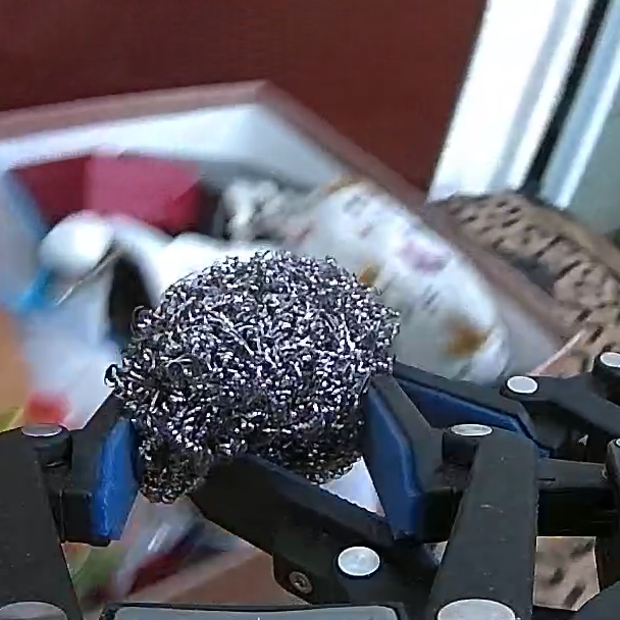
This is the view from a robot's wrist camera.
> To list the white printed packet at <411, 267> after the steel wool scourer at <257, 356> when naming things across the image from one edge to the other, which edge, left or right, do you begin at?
left
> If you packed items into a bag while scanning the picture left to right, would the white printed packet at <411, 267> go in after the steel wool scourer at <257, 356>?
yes
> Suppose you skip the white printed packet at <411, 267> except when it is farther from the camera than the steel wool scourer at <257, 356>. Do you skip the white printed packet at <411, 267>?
no
